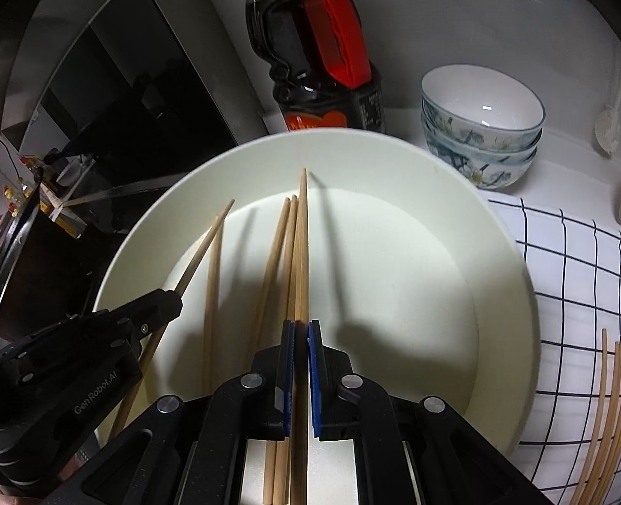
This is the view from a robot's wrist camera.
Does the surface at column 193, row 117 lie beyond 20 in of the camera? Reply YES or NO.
NO.
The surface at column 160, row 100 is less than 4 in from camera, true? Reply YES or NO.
NO.
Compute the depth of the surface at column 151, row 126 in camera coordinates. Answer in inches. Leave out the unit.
11.1
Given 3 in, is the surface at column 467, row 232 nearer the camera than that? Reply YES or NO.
NO.
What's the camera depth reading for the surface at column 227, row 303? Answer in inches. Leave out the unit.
7.7
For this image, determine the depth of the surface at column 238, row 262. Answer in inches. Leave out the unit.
8.5
